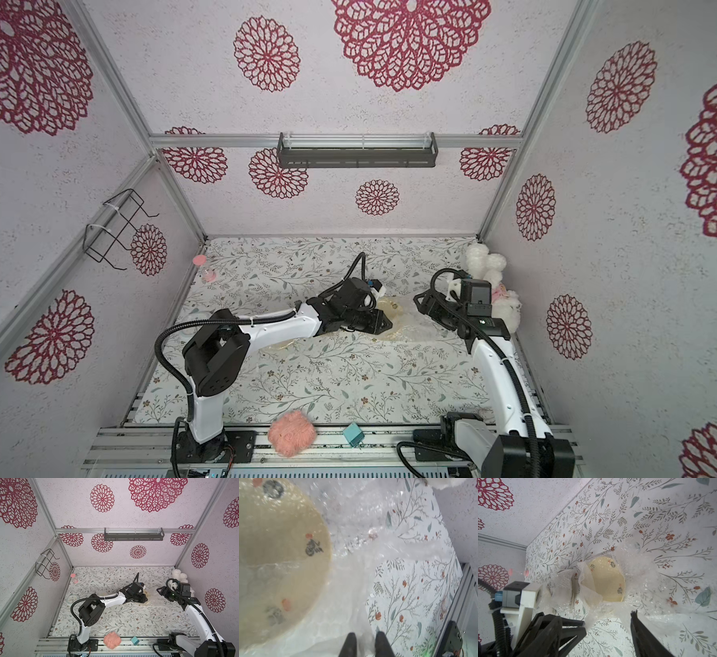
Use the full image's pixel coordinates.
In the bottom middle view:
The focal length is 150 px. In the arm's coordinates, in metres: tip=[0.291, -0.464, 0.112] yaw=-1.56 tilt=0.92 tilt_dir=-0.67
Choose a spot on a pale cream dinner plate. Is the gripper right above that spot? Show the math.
Pale cream dinner plate: pixel (253, 549)
Spot straight below the gripper: (313, 616)
Error right in the picture ≈ -0.059 m
Error up in the picture ≈ 0.062 m
Picture right, in the arm's axes = (cos(yaw), sin(yaw)) = (cos(-1.56), sin(-1.56)) = (0.011, -1.000)
Picture up, in the arm's axes = (-sin(yaw), cos(yaw)) = (1.000, 0.011)
Move = error right × picture right + error up × picture up = -0.059 × (0.011, -1.000) + 0.062 × (1.000, 0.011) = (0.061, 0.060) m
Goal = tip + move = (0.291, -0.464) + (0.061, 0.060) = (0.352, -0.404) m
Distance to move = √(0.061² + 0.060²) = 0.086 m
Lined up (within 0.02 m)? 0.086 ≥ 0.02, so no
